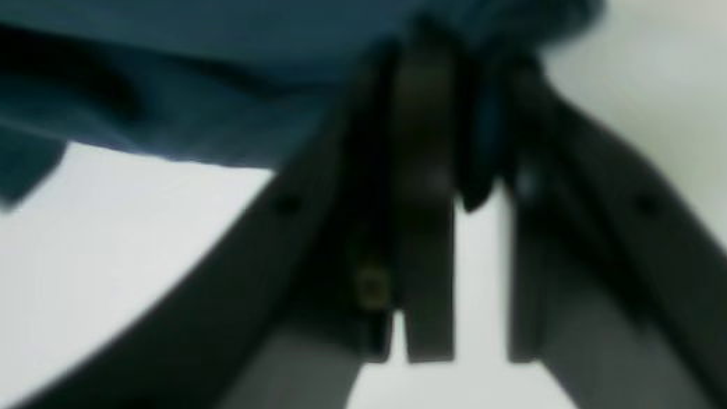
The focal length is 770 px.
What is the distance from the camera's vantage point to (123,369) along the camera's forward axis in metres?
0.07

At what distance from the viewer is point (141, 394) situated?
0.06m

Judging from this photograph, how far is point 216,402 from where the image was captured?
6.2 cm

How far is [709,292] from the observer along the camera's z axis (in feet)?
0.22

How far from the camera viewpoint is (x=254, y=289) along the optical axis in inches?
2.93

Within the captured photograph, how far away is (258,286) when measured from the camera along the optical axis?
7.5cm
